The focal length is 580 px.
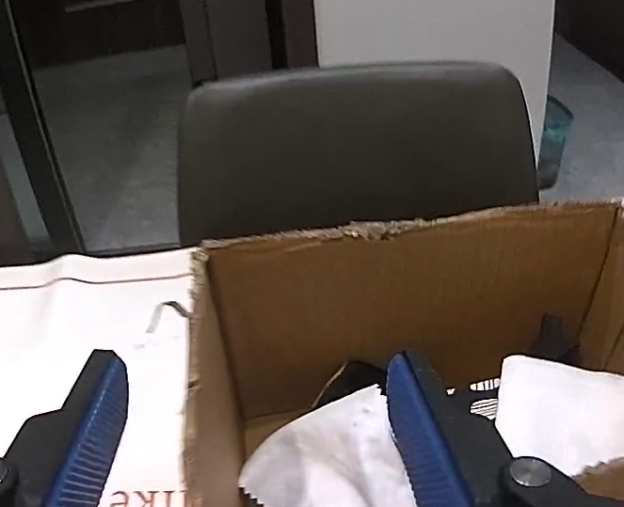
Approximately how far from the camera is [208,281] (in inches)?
10.92

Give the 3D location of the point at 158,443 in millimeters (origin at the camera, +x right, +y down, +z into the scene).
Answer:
(-99, 127, 360)

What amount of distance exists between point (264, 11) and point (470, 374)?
3.946ft

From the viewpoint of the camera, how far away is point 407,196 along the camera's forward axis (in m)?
0.583

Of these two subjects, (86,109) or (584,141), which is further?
(86,109)

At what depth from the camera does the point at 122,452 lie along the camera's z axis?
13.96 inches

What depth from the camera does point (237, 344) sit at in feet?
1.029

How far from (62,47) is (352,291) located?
3244 mm

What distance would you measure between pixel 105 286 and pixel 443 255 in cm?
31.9

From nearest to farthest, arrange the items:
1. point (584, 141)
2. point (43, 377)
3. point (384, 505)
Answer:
point (384, 505) → point (43, 377) → point (584, 141)

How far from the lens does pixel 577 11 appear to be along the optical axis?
2.863 meters

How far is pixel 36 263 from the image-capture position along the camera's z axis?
1.824ft

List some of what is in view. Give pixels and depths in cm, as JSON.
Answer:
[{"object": "open cardboard box", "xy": [462, 271], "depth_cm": 29.9}, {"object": "thin white cloth", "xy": [319, 467], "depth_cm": 27.2}, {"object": "folded white towel", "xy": [568, 411], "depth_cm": 25.3}]

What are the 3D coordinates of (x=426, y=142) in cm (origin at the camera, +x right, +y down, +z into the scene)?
(11.7, -11.1, 57.2)

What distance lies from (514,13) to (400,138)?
2.912 ft

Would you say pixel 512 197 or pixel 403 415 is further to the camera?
pixel 512 197

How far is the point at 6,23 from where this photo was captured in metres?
1.178

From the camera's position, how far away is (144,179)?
203.7 cm
